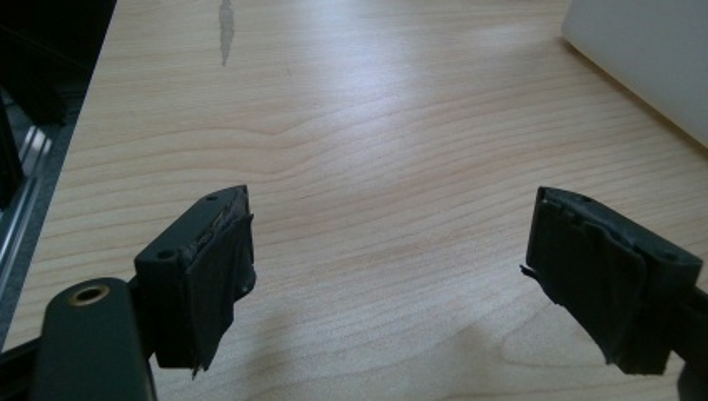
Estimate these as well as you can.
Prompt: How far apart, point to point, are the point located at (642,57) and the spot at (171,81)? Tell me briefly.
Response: Roughly 0.260 metres.

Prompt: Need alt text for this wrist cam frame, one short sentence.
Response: Two black gripper fingers held open over a light wood-grain surface.

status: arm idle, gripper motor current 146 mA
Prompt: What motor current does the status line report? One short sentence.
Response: The gripper motor current is 146 mA.

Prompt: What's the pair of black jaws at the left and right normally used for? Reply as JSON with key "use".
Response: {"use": "gripping and holding objects"}

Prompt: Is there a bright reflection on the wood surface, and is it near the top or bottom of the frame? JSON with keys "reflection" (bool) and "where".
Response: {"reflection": true, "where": "top"}

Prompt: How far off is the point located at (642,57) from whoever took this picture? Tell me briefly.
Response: Looks like 0.194 metres.

